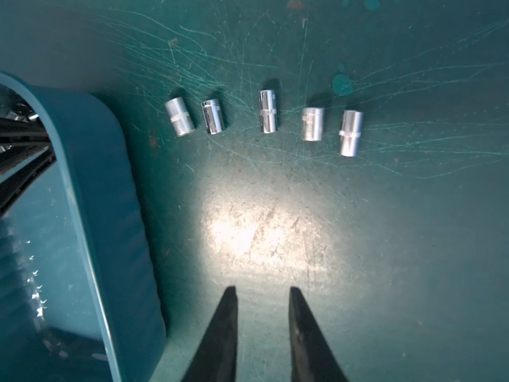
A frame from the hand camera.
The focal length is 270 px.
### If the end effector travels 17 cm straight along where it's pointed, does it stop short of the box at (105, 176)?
No

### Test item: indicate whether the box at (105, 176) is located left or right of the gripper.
Left

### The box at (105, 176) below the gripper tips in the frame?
No

